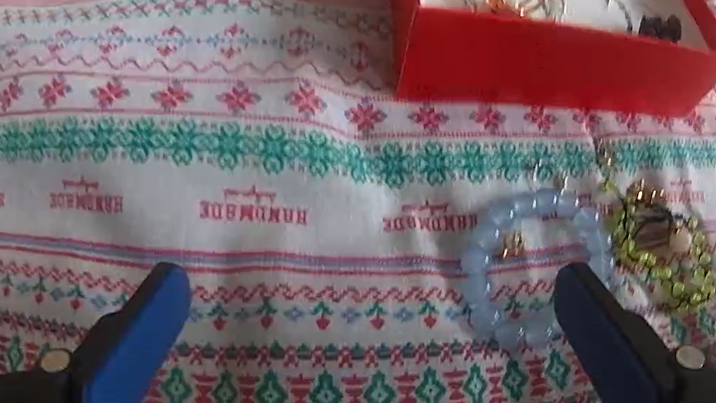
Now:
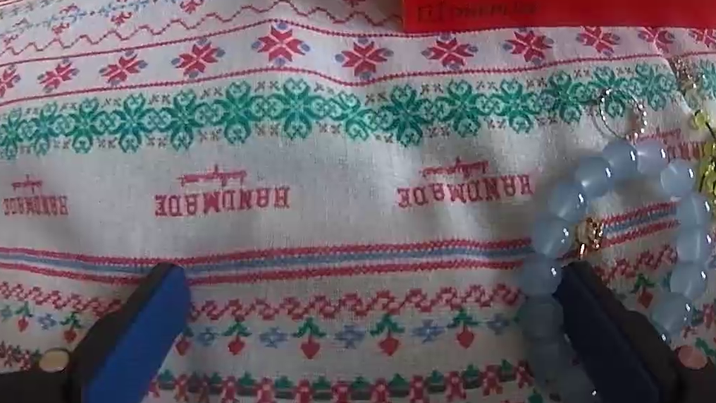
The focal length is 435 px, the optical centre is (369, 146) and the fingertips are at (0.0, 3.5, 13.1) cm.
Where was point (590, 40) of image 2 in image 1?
[534, 119]
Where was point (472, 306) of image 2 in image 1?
[434, 300]
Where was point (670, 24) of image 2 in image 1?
[601, 107]
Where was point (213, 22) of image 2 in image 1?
[250, 70]
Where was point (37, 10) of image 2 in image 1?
[79, 23]
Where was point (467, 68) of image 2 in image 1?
[441, 132]
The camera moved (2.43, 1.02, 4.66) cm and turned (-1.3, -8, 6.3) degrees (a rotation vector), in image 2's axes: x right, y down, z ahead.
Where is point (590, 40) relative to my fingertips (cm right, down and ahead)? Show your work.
In image 1: (534, 119)
Lens distortion: too large to triangulate
Depth ≈ 13.9 cm
Right of the camera ≈ 8.0 cm
Down from the camera ≈ -3.8 cm
From the fingertips = (right, down, depth) − fingertips = (8.0, -3.8, 13.9) − (0.0, 3.5, 13.1) = (8.0, -7.3, 0.8) cm
Is that point where the fingertips would close? no
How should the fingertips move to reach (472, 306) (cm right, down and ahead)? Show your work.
In image 1: (434, 300)
Lens distortion: small
Corrected for the turn = (434, 300) rotated by (1.3, 8, -6.3) degrees = (514, 282)
Parallax in x = 514 − 472 = 42 px
Pixels from centre = 514 − 369 = 145 px
Depth = (focal length × move right − pixels from centre × move ahead) ÷ parallax = (435 × 2.43 − 145 × 4.66) ÷ 42 = (1057.05 − 675.7) ÷ 42 = 381.35 ÷ 42 = 9.1 cm
Right of the camera ≈ 2.3 cm
Down from the camera ≈ 3.6 cm
From the fingertips = (right, down, depth) − fingertips = (2.3, 3.6, 9.1) − (0.0, 3.5, 13.1) = (2.3, 0.1, -4.0) cm
Is that point where the fingertips would close? maybe
